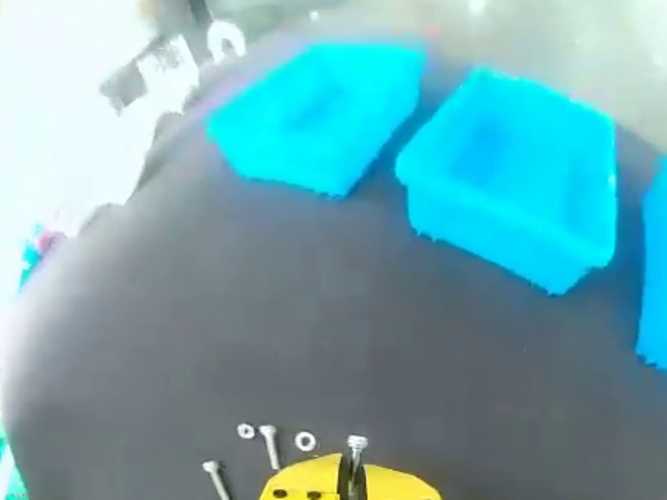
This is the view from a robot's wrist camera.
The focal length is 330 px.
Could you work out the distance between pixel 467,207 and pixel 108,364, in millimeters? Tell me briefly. Looks like 260mm.
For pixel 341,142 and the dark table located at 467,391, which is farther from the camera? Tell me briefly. Probably pixel 341,142.
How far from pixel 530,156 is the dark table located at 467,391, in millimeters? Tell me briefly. Approximately 199mm.
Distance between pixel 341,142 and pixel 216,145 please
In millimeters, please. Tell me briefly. I'd say 173mm.
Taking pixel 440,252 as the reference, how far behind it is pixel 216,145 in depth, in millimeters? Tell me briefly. Roughly 120mm.
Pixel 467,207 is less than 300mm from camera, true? Yes.
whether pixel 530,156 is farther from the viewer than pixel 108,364 Yes.
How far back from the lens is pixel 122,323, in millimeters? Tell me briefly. Roughly 209mm.
